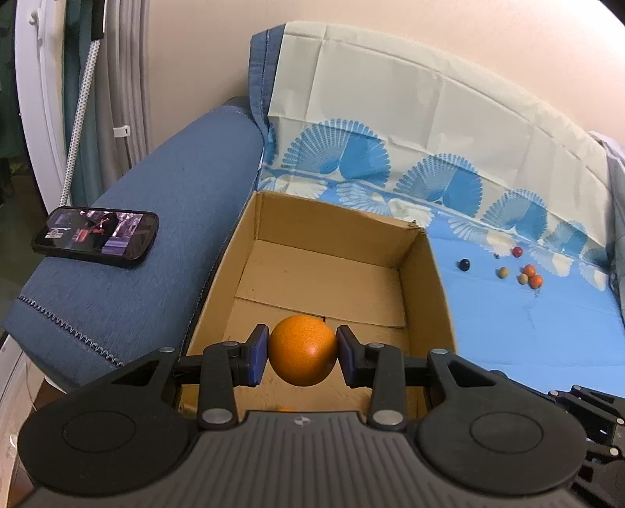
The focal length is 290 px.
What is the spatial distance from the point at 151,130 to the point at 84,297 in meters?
0.91

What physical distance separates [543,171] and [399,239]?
633 mm

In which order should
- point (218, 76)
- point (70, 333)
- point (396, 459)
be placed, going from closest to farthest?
point (396, 459) → point (70, 333) → point (218, 76)

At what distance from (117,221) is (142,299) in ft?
0.32

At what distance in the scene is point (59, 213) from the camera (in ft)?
0.86

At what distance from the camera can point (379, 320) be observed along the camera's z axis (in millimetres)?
430

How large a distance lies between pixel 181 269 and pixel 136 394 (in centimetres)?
27.4

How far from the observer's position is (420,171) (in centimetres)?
68.2

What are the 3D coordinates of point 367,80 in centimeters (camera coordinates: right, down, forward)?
(14.9, -42.9, 58.0)

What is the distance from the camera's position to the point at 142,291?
0.26 m

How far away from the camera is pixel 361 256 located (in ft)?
1.65

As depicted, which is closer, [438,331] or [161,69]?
[438,331]

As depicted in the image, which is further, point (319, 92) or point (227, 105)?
point (227, 105)

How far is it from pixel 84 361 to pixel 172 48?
0.95 m

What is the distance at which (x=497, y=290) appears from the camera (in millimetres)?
562

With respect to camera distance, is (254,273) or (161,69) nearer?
(254,273)

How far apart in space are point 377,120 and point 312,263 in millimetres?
406

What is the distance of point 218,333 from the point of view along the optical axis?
34.3 centimetres

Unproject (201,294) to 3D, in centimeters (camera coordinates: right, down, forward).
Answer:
(-13.2, 4.1, 35.4)

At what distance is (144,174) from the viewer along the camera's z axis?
375mm

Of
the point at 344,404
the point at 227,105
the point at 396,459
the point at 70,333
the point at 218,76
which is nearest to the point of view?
the point at 396,459

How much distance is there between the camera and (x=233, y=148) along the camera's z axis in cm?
52.4

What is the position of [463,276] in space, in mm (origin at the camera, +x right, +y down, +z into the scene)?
(350, 31, 576)
